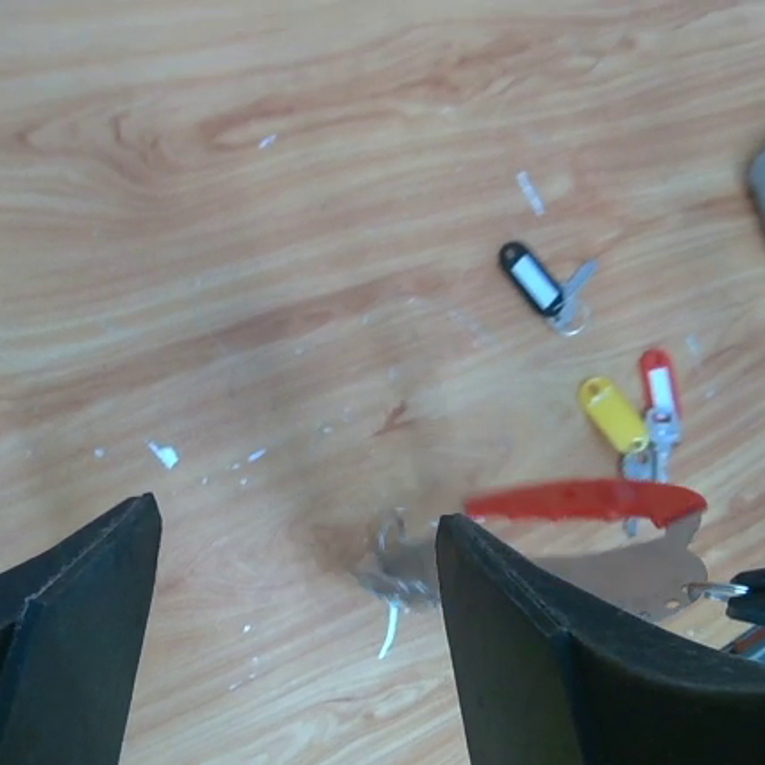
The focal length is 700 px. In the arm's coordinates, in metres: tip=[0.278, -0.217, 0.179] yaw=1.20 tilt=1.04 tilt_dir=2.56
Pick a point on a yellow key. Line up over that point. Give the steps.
Yellow key: pixel (605, 406)
Where the gripper would land: (165, 521)
Offset right in the picture: about 0.242 m
Offset up in the picture: about 0.070 m
Picture right, in the arm's axes = (cos(yaw), sin(yaw)) = (cos(1.20), sin(1.20)) = (0.362, 0.932)
Picture up, in the arm's axes = (-sin(yaw), cos(yaw)) = (-0.932, 0.362)
Move = offset right * picture right + offset up * picture up = 0.242 * (0.362, 0.932) + 0.070 * (-0.932, 0.362) = (0.022, 0.251) m
New position = tip + move = (0.278, -0.217) + (0.022, 0.251) = (0.300, 0.034) m
Length of the move = sqrt(0.022^2 + 0.251^2) = 0.252 m
Already lined up (within 0.02 m)? 0.252 >= 0.02, so no
